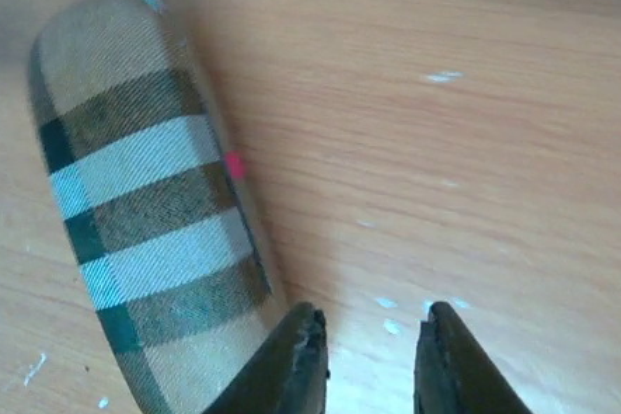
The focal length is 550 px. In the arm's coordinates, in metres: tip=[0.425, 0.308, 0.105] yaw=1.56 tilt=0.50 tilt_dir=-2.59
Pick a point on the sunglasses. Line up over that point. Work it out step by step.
Sunglasses: at (153, 202)
Going straight down, the gripper lands at: (453, 212)
Gap right in the picture ≈ -0.088 m
Gap up in the picture ≈ 0.007 m
Picture right, in the arm's axes = (cos(yaw), sin(yaw)) = (cos(1.56), sin(1.56)) = (0.011, 1.000)
Picture up, in the arm's axes = (-sin(yaw), cos(yaw)) = (-1.000, 0.011)
Move = gap right · picture right + gap up · picture up = -0.088 · (0.011, 1.000) + 0.007 · (-1.000, 0.011) = (-0.008, -0.088) m
Goal = tip + move = (0.425, 0.308) + (-0.008, -0.088) = (0.417, 0.220) m
Distance to move = √((-0.008)² + (-0.088)²) = 0.088 m
Lined up before moving (within 0.02 m)? 0.088 ≥ 0.02, so no
